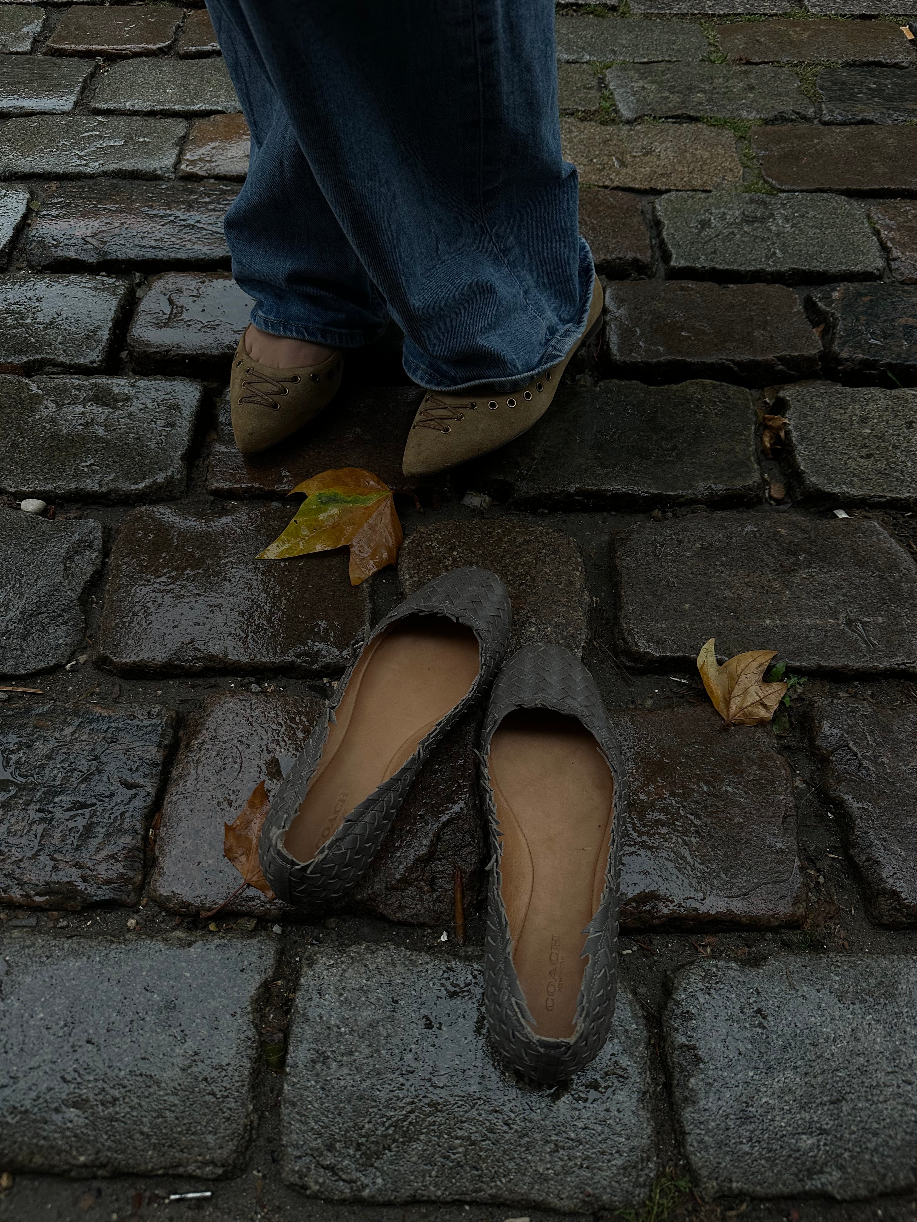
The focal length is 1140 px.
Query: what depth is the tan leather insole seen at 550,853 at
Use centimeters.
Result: 64.2 cm.
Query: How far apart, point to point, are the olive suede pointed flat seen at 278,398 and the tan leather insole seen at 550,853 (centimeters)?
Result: 36.8 cm.
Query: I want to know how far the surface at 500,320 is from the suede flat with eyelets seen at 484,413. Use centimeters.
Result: 6.4 cm.
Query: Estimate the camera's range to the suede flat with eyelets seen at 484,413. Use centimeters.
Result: 77.8 cm.
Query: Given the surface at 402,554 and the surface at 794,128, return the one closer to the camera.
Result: The surface at 402,554.
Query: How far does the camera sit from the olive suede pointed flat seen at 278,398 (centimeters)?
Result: 79.4 cm.
